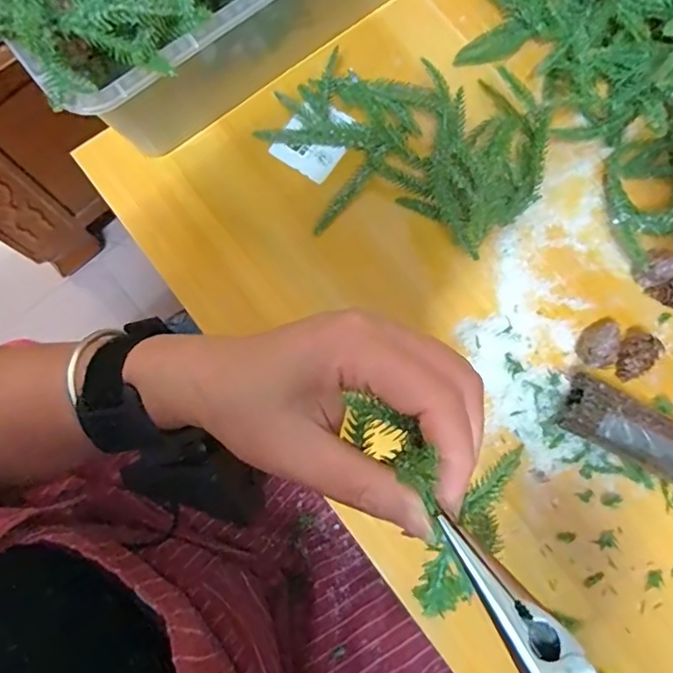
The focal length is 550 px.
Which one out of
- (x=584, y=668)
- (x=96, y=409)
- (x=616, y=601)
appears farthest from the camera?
(x=616, y=601)

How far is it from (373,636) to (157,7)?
16.03 inches

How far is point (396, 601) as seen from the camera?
1.310 ft

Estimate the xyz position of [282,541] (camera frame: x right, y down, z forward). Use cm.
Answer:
(-4.3, 16.6, 44.4)

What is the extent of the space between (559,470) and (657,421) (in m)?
0.068

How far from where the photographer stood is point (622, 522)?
0.365 metres

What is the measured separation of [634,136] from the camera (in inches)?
16.22

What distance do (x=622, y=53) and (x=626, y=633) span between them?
15.61 inches

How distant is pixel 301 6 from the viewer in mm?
373

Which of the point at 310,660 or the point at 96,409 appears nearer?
the point at 96,409

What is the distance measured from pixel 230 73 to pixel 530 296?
269 millimetres

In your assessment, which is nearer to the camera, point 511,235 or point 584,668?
point 584,668

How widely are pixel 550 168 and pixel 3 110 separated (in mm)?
564

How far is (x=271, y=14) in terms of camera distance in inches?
14.61

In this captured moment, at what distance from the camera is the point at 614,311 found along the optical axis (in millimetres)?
391

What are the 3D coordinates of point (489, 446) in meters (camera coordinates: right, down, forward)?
(0.104, 0.075, 0.374)

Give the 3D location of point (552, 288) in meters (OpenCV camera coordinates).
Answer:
(0.155, -0.034, 0.394)

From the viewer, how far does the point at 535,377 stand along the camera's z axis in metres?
0.377

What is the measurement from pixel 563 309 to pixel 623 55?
0.621ft

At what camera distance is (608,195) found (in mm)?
408

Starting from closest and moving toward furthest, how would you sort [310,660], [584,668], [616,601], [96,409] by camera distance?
[584,668], [96,409], [616,601], [310,660]

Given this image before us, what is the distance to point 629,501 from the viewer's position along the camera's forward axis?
36.7cm

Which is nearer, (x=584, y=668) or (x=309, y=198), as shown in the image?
(x=584, y=668)
